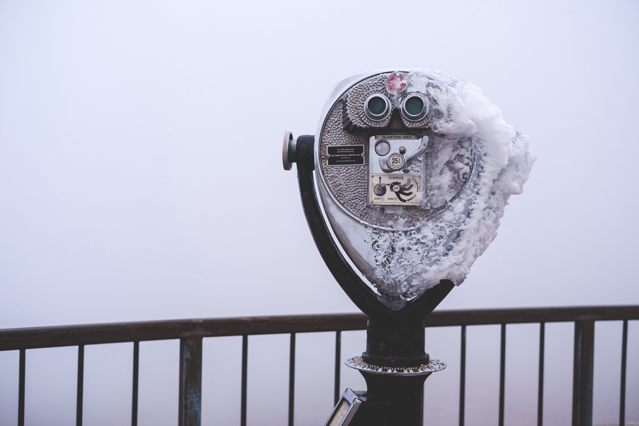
Prompt: Which would be longer on a tape measure, the pair of eyepieces at (406, 110) or the instruction plate at (395, 190)?
1: the pair of eyepieces
2: the instruction plate
Response: 1

